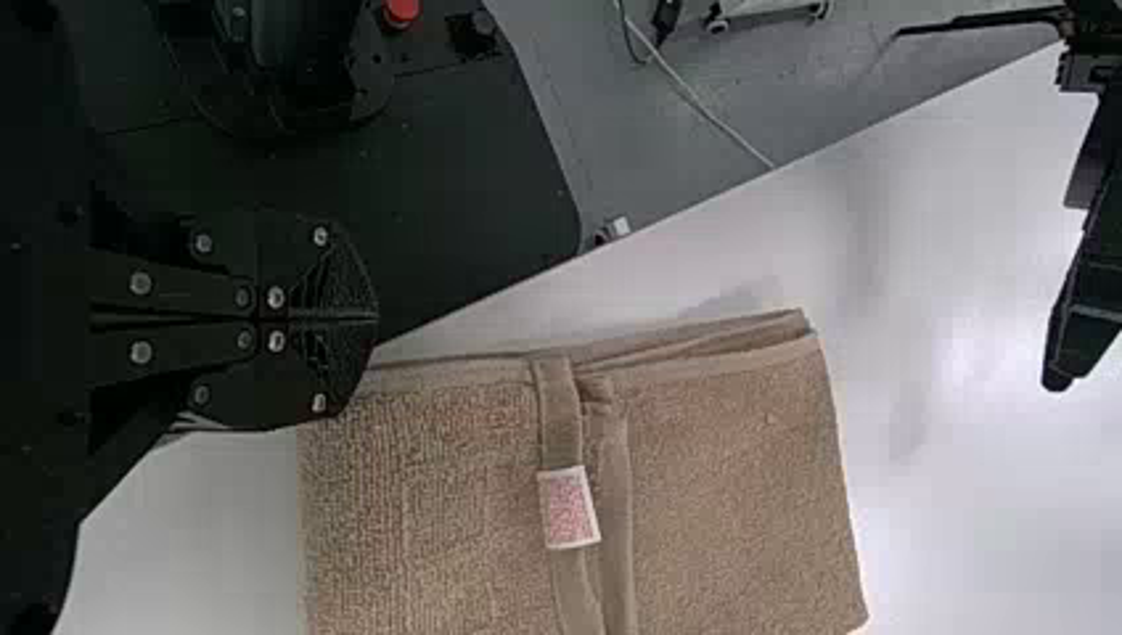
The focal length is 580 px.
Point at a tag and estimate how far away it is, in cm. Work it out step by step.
Location: (562, 482)
Opposite edges: (562, 471), (574, 547)
Size in pixels = √((574 − 562)² + (547 − 471)²) = 77 px
Actual size ≈ 2.7 cm
Depth = focal length × actual size ÷ size in pixels = 580 × 2.7 ÷ 77 = 20.3 cm
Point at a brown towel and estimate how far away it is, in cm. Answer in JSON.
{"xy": [686, 408], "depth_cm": 27.6}
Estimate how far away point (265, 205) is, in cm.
63.8
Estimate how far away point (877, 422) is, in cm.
37.5
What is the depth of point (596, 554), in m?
0.25
